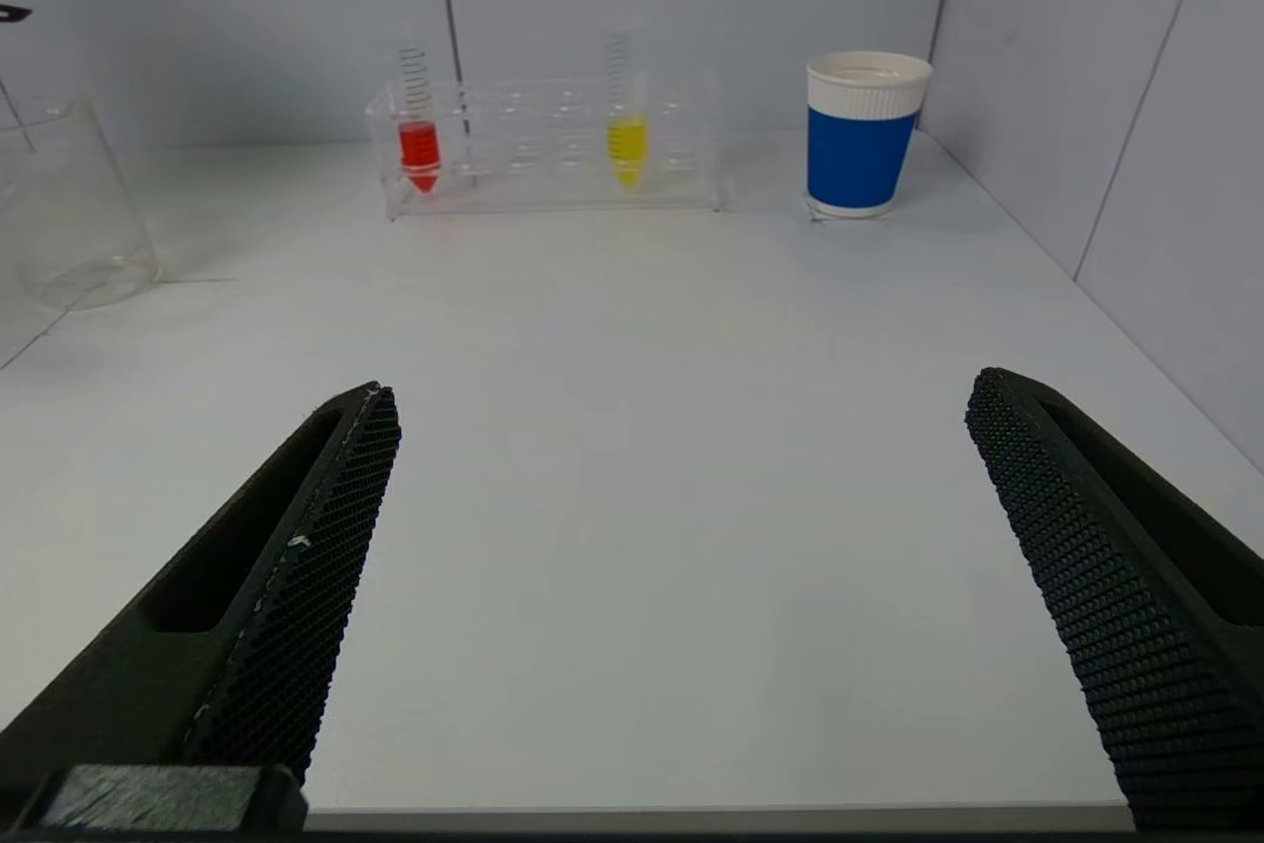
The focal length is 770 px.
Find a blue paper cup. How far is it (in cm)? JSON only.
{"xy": [866, 86], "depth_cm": 45.7}
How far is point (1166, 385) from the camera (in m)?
0.365
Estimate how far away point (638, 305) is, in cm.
43.8
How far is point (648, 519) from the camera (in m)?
0.304
